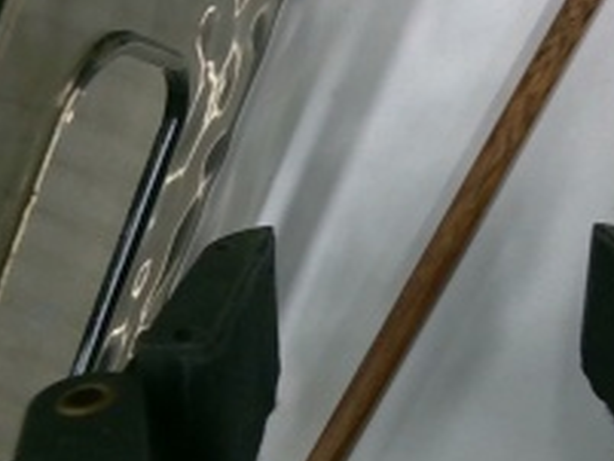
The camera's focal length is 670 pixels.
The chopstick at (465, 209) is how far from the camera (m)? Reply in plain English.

I'd estimate 0.124 metres.

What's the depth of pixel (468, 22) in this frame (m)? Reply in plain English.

It's about 0.121 metres away.

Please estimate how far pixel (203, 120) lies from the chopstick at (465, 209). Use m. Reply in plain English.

I'd say 0.051 metres.

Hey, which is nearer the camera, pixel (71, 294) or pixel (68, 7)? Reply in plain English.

Pixel (68, 7) is closest.

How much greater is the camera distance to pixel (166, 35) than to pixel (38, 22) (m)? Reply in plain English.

Close to 0.025 metres.

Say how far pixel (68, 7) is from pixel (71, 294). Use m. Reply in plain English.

About 0.086 metres.

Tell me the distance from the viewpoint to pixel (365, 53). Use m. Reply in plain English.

Depth: 0.125 metres.

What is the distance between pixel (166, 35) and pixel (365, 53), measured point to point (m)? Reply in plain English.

Roughly 0.050 metres.

